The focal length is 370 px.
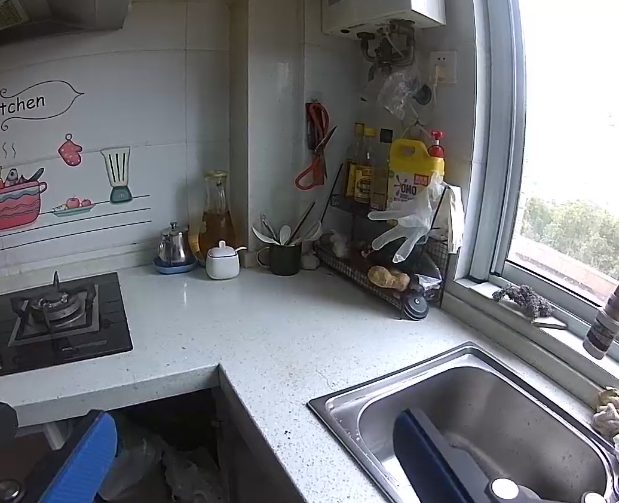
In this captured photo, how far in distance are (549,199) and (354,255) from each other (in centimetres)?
51.4

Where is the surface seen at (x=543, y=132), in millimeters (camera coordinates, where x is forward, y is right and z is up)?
(659, 528, 283)

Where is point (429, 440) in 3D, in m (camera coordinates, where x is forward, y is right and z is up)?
(0.088, 0.036, -0.051)

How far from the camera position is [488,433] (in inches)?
23.06

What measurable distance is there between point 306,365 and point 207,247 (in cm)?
52.6

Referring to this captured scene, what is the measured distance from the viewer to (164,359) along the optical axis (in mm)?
552

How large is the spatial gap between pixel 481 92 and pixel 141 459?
107.7 cm

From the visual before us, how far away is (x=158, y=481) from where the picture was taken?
724mm

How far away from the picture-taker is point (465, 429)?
2.032ft

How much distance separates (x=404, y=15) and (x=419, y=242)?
1.678 feet

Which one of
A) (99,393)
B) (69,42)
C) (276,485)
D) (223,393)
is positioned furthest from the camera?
(69,42)

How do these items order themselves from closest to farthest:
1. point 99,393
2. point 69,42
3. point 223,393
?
point 99,393 < point 223,393 < point 69,42

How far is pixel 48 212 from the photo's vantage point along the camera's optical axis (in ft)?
2.566

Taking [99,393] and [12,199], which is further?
[12,199]

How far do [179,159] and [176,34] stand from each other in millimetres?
376

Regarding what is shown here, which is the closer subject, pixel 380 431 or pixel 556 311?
pixel 380 431

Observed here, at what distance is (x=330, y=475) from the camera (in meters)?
0.361

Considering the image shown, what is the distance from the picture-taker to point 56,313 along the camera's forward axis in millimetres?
600

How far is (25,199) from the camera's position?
73.7 centimetres

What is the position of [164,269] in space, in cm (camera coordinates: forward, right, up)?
(89.3, -37.8, -4.0)

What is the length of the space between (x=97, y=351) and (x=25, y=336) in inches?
7.32

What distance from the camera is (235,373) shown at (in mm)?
537

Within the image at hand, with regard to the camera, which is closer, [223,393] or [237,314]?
[223,393]
